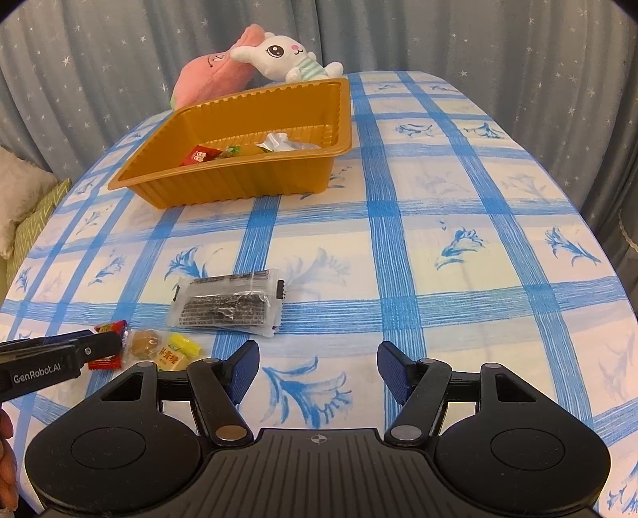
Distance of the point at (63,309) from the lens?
Around 24.3 cm.
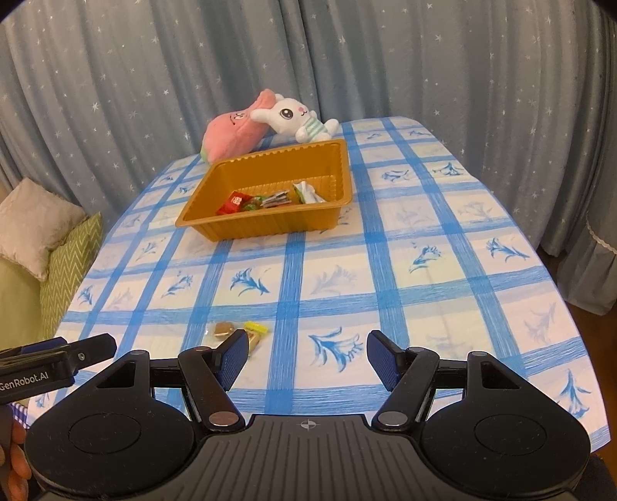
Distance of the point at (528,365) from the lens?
Around 21.3 cm.
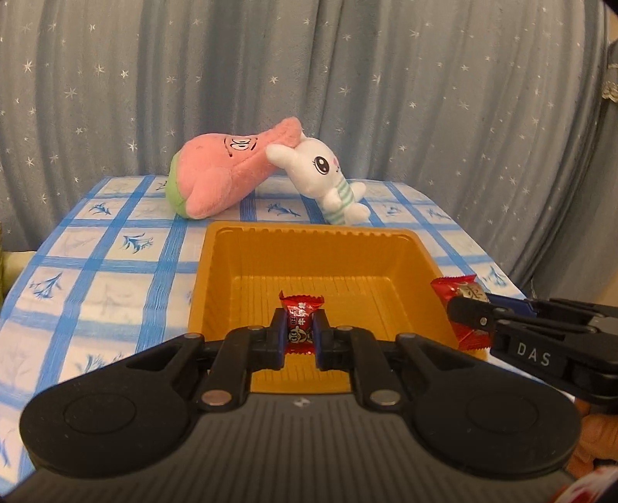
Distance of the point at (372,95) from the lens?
Around 57.5 cm.
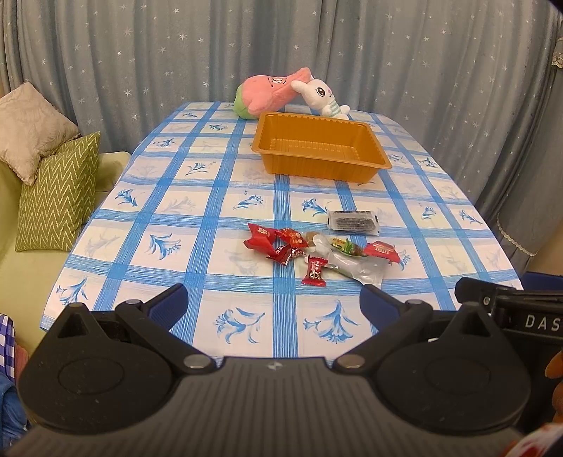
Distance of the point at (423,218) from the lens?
Around 44.7 cm.
